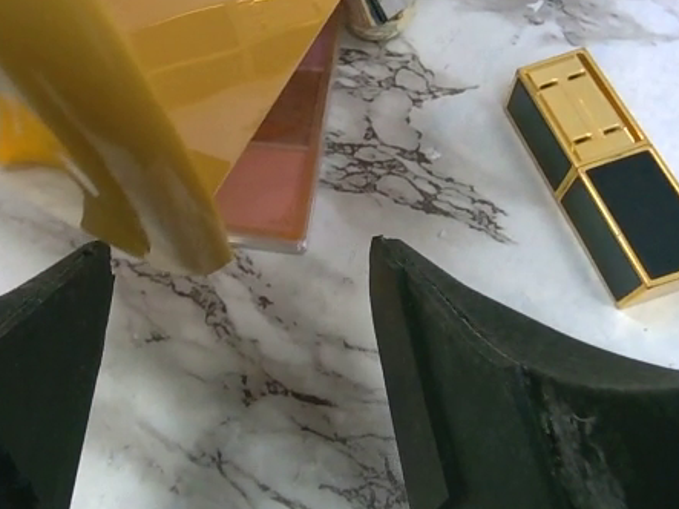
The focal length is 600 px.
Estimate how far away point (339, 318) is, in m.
0.184
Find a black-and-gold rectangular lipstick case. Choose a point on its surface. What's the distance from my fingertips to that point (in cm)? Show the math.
Where the fingertips would meet: pixel (241, 256), depth ≈ 14.9 cm
Black-and-gold rectangular lipstick case: pixel (647, 241), depth ≈ 15.8 cm
Ahead = object depth − fingertip depth = 15.8 − 14.9 = 0.9 cm
Right of the fingertips ≈ 10.7 cm
Down from the fingertips ≈ -0.3 cm
Total distance = √(ahead² + right² + down²) = √(0.9² + 10.7² + (-0.3)²) = 10.7 cm
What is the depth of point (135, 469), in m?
0.173
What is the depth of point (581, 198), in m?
0.173
